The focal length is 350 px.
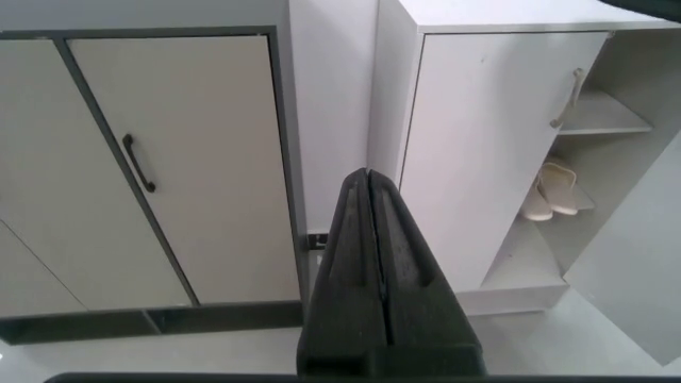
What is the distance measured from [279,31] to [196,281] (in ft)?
1.861

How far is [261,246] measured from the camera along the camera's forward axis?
701 mm

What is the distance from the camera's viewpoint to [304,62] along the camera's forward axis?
75.2 cm

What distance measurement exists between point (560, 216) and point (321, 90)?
717mm

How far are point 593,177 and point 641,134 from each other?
0.485 feet

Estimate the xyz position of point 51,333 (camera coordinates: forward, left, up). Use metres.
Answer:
(0.931, 0.756, -0.361)

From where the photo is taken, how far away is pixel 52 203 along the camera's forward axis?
606mm

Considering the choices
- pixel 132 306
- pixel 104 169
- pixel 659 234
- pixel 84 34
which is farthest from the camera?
pixel 132 306

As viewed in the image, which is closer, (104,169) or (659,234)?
(104,169)

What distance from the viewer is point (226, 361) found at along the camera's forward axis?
924mm

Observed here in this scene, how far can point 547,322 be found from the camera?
3.281ft

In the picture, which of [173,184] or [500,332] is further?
[500,332]

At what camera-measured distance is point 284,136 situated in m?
0.516

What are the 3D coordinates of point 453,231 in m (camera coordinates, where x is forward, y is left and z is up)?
(0.721, -0.239, -0.070)

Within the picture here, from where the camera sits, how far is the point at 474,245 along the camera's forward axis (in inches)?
30.12

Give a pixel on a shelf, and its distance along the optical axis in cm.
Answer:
(607,115), 70.7 cm

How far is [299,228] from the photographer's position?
716 mm

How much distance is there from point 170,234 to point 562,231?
3.143 feet
